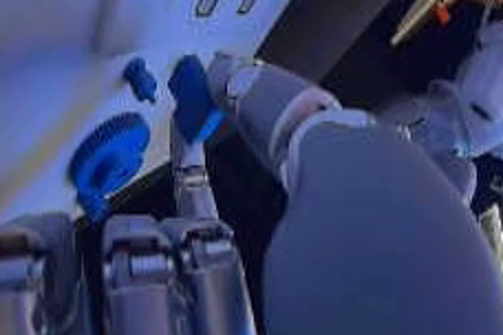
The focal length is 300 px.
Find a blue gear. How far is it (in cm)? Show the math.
Pixel: (115, 153)
Opposite edges: (77, 196), (140, 117)
Size in pixels = √((140 − 77)² + (196 − 117)²) = 101 px
Real size ≈ 6.4 cm
Distance = focal length × real size / size in pixels = 300 × 6.4 / 101 = 19.0 cm
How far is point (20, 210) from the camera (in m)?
0.155
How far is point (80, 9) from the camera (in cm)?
9.4
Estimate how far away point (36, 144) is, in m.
0.128
